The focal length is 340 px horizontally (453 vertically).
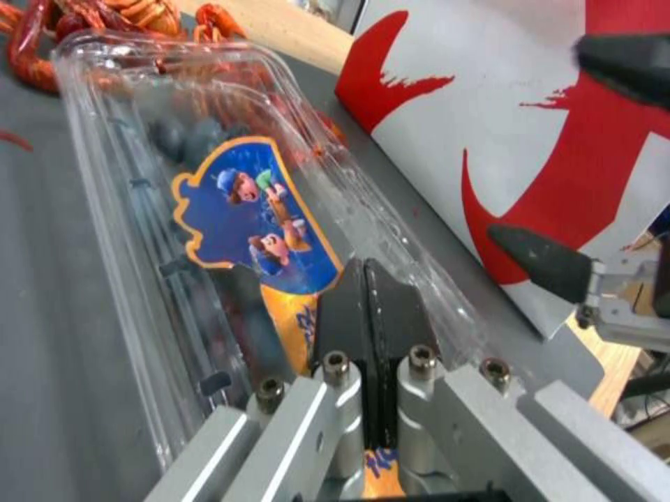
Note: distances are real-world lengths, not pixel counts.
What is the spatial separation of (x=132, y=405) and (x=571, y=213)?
0.945 feet

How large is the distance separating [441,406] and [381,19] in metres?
0.324

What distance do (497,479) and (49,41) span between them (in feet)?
0.796

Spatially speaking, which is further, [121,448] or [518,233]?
[518,233]

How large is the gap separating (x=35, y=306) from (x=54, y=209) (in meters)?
0.038

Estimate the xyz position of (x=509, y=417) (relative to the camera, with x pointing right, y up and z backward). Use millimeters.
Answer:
(38, -26, -72)

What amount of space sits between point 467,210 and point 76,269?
0.279 meters

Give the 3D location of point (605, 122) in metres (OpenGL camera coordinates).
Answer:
(0.186, 0.068, -0.230)

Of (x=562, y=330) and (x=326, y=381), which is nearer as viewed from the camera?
(x=326, y=381)

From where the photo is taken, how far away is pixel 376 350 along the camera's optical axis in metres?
0.104

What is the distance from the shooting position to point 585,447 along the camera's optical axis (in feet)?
0.226

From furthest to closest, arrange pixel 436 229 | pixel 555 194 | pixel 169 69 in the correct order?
pixel 436 229, pixel 555 194, pixel 169 69

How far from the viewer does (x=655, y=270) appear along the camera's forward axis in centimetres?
17.5

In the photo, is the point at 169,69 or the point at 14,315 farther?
the point at 169,69

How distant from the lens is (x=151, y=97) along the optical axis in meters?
0.198

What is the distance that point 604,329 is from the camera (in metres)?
0.186

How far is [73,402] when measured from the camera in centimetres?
9.9

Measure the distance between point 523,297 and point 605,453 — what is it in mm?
238

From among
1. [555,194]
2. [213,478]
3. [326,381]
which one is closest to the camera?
[213,478]

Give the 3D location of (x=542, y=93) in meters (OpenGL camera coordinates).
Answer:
(0.154, 0.090, -0.248)

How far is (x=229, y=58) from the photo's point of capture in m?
0.251

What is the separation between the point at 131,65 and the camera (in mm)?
203

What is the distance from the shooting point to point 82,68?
0.595 feet
